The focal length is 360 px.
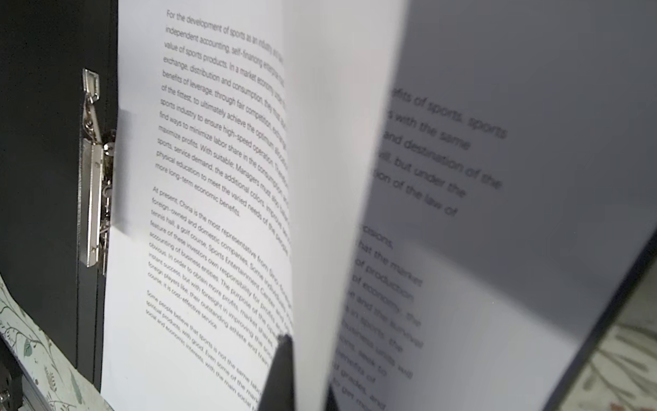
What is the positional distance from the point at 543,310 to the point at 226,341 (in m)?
0.141

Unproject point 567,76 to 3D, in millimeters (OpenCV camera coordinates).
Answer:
(59, -30, 92)

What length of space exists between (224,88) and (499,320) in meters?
0.126

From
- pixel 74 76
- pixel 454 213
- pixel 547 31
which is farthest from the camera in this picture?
pixel 74 76

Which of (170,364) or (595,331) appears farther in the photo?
(170,364)

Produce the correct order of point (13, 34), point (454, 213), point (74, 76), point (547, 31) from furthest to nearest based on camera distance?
point (13, 34) > point (74, 76) > point (454, 213) > point (547, 31)

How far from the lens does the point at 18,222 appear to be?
29.1 cm

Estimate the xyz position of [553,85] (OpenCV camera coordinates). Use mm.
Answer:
(56, -29, 94)

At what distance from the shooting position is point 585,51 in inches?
3.50

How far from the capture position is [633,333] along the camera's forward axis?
10.4cm

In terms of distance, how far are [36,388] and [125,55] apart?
368 mm

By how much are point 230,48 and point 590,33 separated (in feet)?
0.385

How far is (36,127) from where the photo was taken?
238 mm

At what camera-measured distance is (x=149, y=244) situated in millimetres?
202

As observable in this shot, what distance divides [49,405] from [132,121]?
1.087 feet

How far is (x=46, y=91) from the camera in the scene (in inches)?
8.65

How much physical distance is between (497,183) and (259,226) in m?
0.094

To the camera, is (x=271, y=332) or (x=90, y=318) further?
(x=90, y=318)

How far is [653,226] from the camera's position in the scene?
0.307ft

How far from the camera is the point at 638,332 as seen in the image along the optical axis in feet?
0.340

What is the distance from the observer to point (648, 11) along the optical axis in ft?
0.269

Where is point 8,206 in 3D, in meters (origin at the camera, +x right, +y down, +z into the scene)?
(-0.278, 0.000, 0.296)

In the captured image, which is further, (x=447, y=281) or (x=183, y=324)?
(x=183, y=324)
